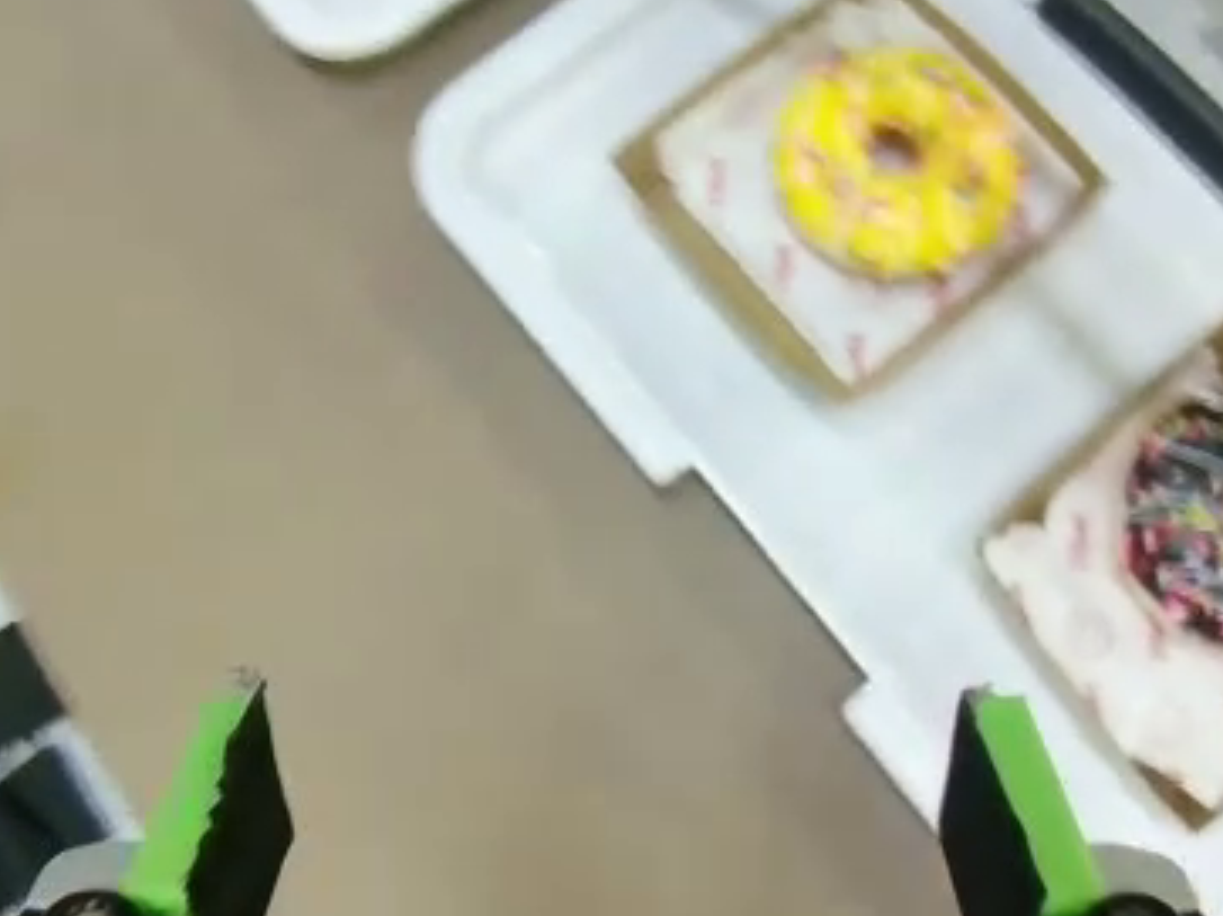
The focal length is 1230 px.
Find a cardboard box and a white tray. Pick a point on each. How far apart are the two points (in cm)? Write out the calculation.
Cardboard box: at (728, 275), depth ≈ 46.4 cm
White tray: at (869, 495), depth ≈ 43.8 cm
Offset across the image ≈ 9.6 cm
Depth offset = 46.4 - 43.8 = 2.6 cm
Straight-line distance = √(offset across the image² + depth offset²) = √(9.6² + 2.6²) = 9.9 cm
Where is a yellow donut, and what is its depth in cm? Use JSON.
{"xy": [900, 174], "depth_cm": 44.5}
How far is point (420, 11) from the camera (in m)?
0.503
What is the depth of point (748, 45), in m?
0.469
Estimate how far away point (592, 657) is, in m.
0.439
